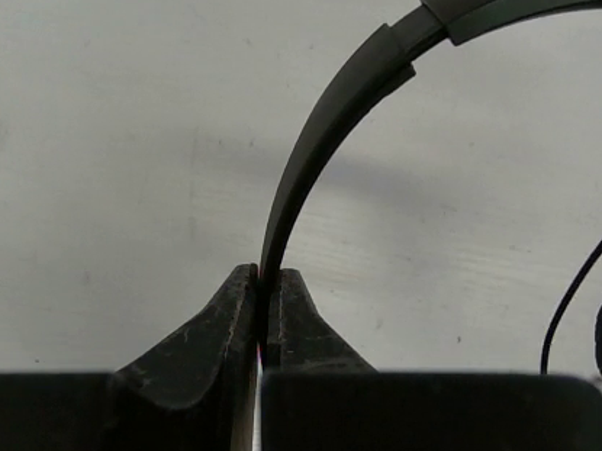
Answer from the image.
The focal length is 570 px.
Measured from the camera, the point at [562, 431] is 3.3 centimetres away.
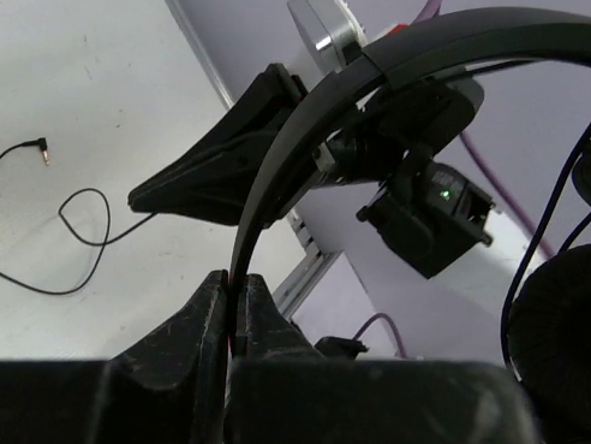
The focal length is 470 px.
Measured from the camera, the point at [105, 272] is 48.9 centimetres away.
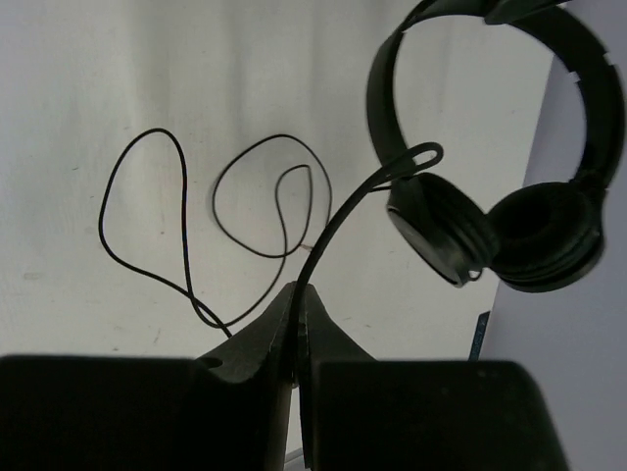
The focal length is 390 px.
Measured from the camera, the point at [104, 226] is 30.8 centimetres away.
